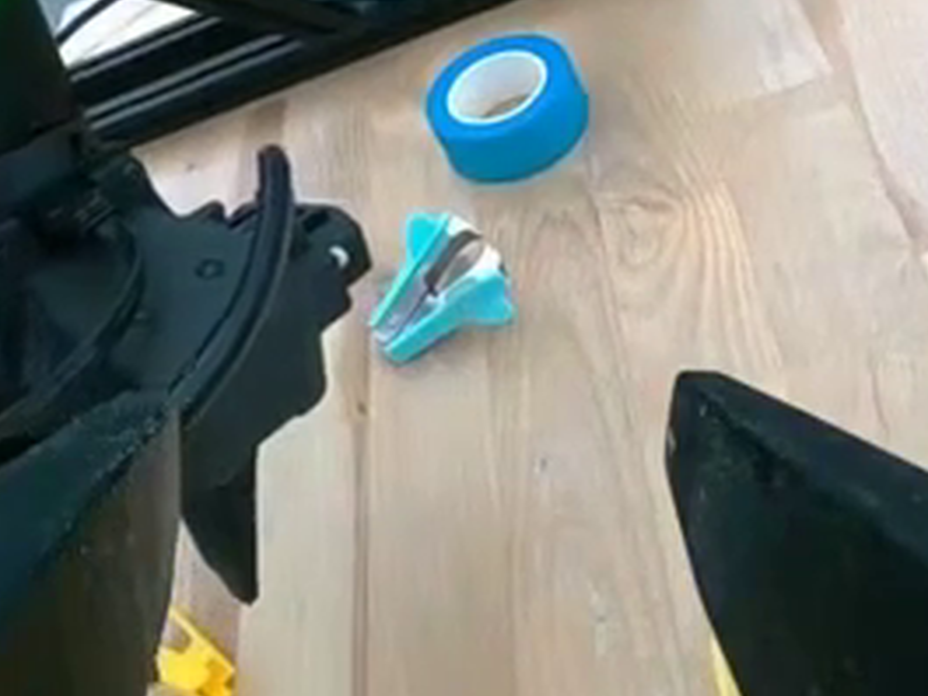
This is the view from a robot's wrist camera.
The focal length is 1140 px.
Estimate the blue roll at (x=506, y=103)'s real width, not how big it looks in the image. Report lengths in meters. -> 0.058 meters.
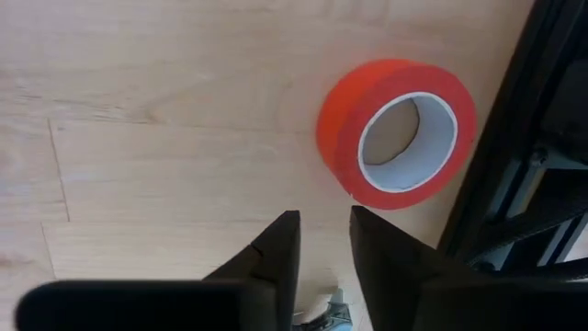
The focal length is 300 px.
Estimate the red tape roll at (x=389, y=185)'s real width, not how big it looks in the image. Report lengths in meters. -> 0.064 meters.
